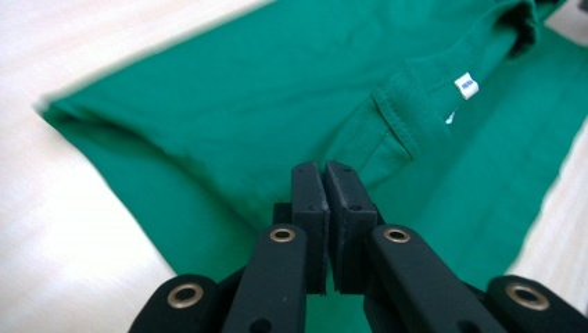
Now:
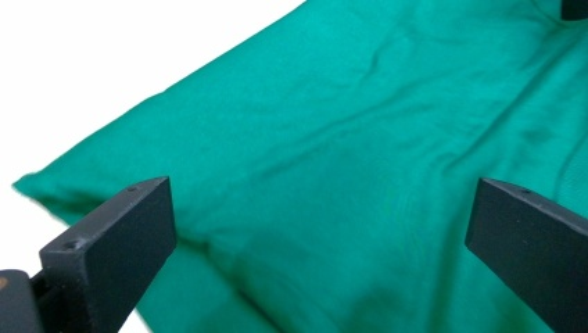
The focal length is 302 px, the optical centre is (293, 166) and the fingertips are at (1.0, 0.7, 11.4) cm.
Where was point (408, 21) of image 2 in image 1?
[381, 11]
